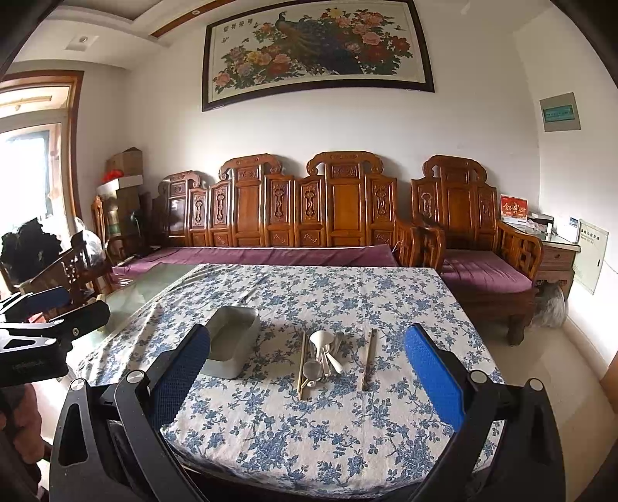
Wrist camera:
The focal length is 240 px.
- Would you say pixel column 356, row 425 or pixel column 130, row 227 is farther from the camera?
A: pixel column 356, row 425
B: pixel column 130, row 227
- B
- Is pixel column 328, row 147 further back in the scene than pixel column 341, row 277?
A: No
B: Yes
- B
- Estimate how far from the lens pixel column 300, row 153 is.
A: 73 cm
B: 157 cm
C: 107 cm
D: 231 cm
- B
